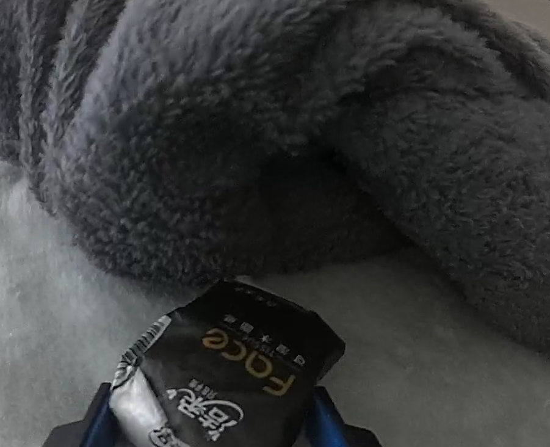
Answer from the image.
* **dark grey fleece blanket (x, y):** <276, 106>
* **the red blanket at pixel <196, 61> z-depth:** no red blanket in this image
